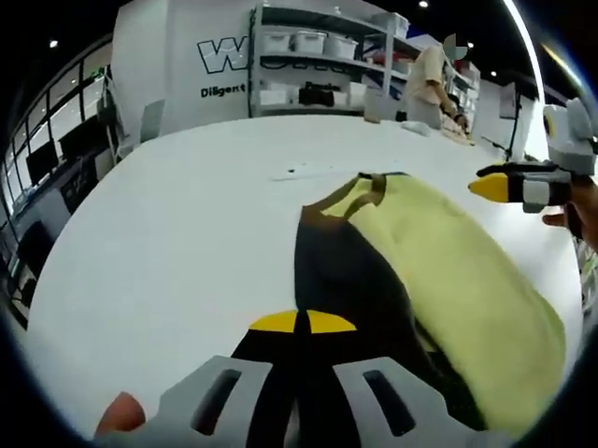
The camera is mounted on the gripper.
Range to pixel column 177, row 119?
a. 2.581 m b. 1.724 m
b.
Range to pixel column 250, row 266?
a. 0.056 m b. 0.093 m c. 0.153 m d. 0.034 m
c.
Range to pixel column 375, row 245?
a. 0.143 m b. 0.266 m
a.
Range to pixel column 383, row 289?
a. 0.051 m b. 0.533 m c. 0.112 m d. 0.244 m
c.
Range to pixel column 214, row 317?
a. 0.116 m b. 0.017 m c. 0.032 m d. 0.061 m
a.
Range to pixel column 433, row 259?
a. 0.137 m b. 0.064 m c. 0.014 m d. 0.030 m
a.
